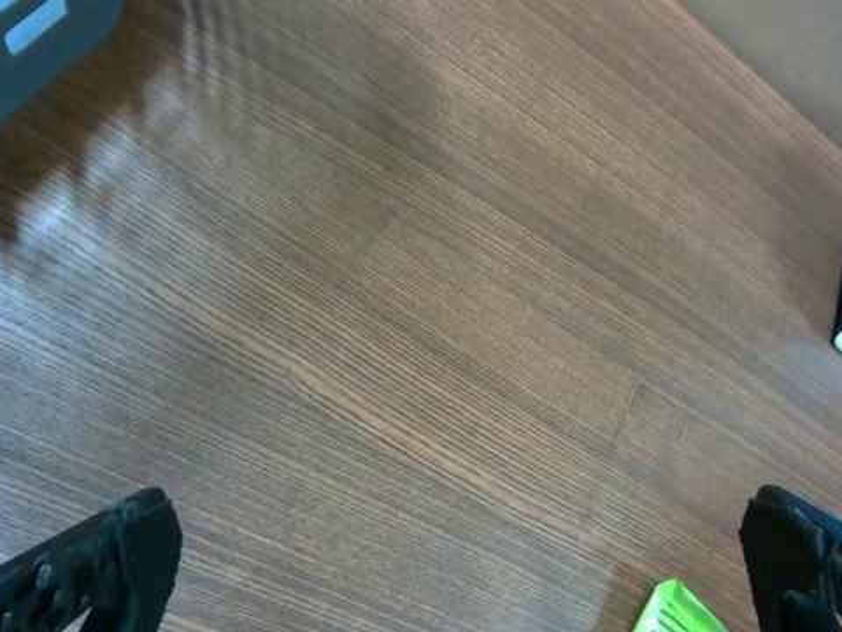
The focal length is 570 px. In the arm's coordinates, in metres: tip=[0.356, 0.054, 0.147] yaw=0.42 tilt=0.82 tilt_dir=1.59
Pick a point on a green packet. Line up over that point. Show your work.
Green packet: pixel (676, 604)
Where the gripper would land: (311, 494)
Gap right in the picture ≈ 0.174 m
Gap up in the picture ≈ -0.050 m
Picture right, in the arm's axes = (cos(yaw), sin(yaw)) = (cos(0.42), sin(0.42)) = (0.913, 0.408)
Picture up, in the arm's axes = (-sin(yaw), cos(yaw)) = (-0.408, 0.913)
Move = gap right × picture right + gap up × picture up = 0.174 × (0.913, 0.408) + (-0.050) × (-0.408, 0.913) = (0.179, 0.025) m
Goal = tip + move = (0.356, 0.054) + (0.179, 0.025) = (0.535, 0.079) m
Length of the move = √(0.179² + 0.025²) = 0.181 m
Already lined up (within 0.02 m)? 0.181 ≥ 0.02, so no
